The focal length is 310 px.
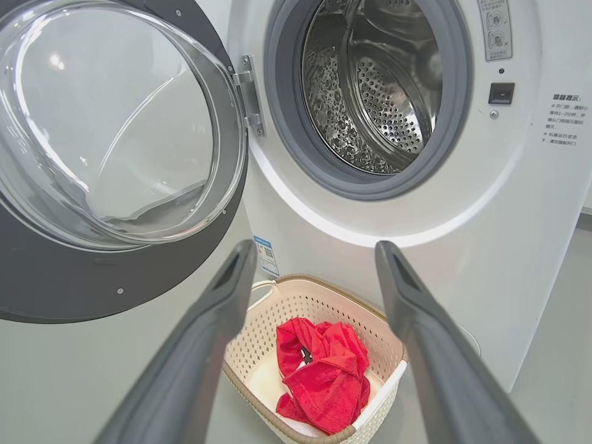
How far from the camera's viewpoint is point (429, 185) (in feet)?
1.376

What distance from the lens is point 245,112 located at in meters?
0.536

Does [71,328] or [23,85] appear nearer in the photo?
[23,85]

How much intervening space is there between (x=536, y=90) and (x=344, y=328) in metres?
0.411

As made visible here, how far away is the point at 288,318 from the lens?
0.599 meters

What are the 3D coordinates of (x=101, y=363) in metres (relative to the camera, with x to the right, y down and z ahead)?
(-0.446, 0.326, 0.687)

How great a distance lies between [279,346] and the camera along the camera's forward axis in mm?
536

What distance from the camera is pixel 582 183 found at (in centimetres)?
29.3

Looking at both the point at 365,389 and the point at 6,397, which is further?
the point at 6,397

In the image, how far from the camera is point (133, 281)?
1.281ft

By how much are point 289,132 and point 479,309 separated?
15.83 inches

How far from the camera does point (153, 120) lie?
1.204 ft

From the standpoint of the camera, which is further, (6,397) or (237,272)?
(6,397)

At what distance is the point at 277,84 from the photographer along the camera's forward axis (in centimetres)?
50.7

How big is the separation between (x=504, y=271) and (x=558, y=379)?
297mm

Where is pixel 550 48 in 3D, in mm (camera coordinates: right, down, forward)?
(224, -153, 269)

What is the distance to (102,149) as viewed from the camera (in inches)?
13.09

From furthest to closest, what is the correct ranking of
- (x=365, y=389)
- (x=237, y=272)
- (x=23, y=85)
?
1. (x=365, y=389)
2. (x=23, y=85)
3. (x=237, y=272)

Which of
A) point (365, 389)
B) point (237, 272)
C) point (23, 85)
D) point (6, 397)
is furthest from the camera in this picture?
point (6, 397)

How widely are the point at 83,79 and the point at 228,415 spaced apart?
540mm

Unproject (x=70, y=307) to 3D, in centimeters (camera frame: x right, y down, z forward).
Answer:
(-24.4, 9.3, 33.0)

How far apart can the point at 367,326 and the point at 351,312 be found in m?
0.037

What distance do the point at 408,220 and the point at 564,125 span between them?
215 millimetres
